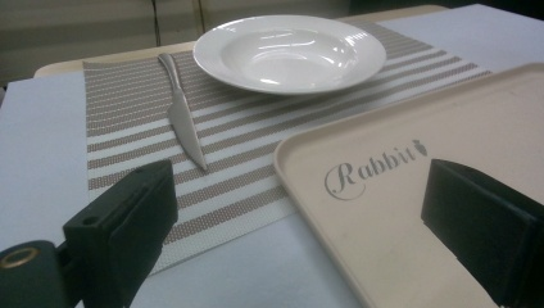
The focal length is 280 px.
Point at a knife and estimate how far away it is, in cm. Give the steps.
Pixel: (182, 121)
Edges: (168, 116), (188, 110)
Span in pixels = √((188 - 168)² + (116 - 110)²) = 21 px
Real span ≈ 2.0 cm
Depth = focal length · real span / span in pixels = 280 · 2.0 / 21 = 26.7 cm
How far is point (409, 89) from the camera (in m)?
0.307
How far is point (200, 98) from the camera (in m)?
0.293
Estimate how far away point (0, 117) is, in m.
0.270
